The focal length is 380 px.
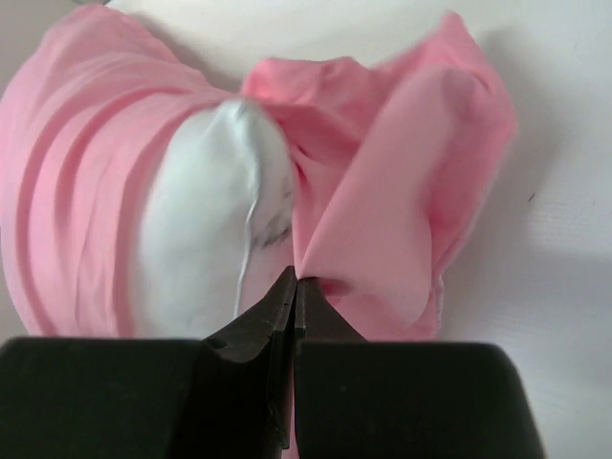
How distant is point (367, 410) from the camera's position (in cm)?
3.0

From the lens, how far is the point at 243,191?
0.645 feet

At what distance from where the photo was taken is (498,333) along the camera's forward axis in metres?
0.28

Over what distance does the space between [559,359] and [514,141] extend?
154 millimetres

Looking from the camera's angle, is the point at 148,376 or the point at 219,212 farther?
the point at 219,212

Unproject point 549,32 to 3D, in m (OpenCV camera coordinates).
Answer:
(0.159, -0.132, 0.252)

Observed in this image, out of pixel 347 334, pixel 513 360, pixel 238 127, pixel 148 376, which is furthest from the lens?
pixel 513 360

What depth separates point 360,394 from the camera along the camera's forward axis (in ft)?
0.10

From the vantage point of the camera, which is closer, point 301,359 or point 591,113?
point 301,359

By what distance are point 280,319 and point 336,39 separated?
0.34 m

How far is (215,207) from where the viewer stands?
20.1cm

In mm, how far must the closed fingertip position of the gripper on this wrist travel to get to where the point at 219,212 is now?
73

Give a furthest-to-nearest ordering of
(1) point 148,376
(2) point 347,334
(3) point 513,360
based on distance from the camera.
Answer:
(3) point 513,360 → (2) point 347,334 → (1) point 148,376

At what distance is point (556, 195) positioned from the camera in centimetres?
25.2

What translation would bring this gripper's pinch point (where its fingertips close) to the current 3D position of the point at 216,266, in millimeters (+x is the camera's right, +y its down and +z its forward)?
(-49, 3, 60)

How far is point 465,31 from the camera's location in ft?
0.83

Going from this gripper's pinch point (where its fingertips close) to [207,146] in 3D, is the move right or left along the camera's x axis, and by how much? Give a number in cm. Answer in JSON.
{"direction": "left", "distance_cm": 5.2}

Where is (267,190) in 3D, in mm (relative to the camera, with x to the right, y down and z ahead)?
(-25, -19, 197)

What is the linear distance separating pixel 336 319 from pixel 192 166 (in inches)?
5.72

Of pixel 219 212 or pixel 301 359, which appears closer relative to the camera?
pixel 301 359

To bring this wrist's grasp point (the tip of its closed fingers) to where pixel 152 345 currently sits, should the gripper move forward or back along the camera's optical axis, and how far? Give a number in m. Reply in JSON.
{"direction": "back", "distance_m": 0.115}

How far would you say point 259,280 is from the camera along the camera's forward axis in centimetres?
20.9

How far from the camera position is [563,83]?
0.811ft

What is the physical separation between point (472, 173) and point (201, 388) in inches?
9.20

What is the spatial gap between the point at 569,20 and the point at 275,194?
0.23 m

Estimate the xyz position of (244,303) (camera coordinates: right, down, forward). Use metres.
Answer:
(-0.040, 0.043, 0.211)

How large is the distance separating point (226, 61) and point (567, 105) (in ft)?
1.22
